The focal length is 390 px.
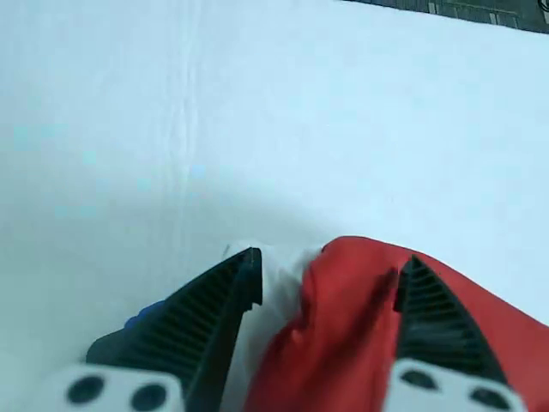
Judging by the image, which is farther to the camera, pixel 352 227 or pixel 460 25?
pixel 460 25

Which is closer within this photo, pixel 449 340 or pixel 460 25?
pixel 449 340

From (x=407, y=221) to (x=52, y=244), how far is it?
194 mm

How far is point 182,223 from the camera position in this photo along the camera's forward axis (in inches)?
8.07

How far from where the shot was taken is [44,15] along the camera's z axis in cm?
21.2

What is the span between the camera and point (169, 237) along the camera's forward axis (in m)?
0.202

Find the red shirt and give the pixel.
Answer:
(344, 343)

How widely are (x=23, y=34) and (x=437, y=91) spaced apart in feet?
0.826

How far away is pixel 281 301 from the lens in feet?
0.654

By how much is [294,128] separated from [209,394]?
17.0cm

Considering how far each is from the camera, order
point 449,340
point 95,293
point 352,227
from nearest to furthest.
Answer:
point 449,340
point 95,293
point 352,227

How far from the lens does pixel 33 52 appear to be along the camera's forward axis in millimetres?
206

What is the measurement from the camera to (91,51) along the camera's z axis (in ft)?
0.701

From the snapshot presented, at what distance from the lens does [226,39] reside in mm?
235

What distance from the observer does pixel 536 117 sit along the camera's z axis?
28.0 centimetres

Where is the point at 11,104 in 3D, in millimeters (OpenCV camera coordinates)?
(-140, -52, 198)

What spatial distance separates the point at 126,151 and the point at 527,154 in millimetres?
261

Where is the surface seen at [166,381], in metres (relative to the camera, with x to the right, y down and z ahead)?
(-0.022, 0.033, 0.074)
